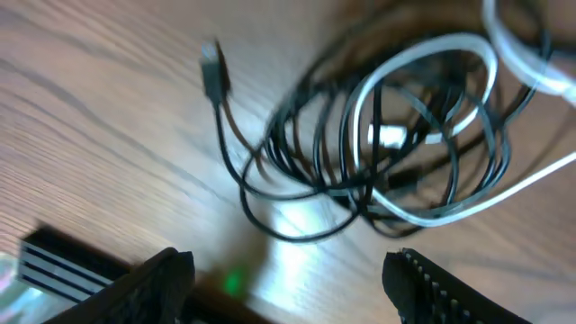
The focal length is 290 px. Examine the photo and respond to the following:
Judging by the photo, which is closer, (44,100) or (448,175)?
(448,175)

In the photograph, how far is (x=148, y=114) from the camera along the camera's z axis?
238mm

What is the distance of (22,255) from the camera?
11.41 inches

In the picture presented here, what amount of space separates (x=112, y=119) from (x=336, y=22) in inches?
7.69

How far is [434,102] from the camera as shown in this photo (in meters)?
0.203

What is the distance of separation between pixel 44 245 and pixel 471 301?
0.365 m

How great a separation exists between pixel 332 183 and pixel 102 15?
0.215 meters

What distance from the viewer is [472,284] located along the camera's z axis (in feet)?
0.827

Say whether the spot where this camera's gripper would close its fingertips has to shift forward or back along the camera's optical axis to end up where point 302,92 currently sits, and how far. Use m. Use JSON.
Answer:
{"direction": "forward", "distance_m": 0.118}

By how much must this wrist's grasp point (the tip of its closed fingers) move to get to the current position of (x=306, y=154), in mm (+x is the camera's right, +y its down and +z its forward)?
(14, -40, 135)

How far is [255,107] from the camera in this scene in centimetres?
22.3

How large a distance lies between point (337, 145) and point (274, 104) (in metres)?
0.057

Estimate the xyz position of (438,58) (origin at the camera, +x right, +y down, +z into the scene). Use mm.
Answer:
(99, -69, 193)

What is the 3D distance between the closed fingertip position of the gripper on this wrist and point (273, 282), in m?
0.205

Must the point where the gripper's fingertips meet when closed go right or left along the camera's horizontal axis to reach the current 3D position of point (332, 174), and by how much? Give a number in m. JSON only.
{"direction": "right", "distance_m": 0.035}

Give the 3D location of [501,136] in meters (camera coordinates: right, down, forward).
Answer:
(0.150, -0.018, 0.205)

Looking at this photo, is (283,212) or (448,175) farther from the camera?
(283,212)

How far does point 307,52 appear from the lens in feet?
0.667

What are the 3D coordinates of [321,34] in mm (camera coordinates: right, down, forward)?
(22, -87, 198)

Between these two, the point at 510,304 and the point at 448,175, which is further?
the point at 510,304

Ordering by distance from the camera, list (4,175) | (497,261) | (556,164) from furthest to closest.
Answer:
(4,175), (497,261), (556,164)

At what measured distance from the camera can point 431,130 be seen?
0.210 meters

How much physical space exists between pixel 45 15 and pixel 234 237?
9.07 inches

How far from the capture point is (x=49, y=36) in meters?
0.225

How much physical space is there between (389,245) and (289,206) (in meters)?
0.092

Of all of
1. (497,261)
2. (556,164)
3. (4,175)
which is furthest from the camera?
(4,175)

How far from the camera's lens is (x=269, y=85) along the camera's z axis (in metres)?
0.215
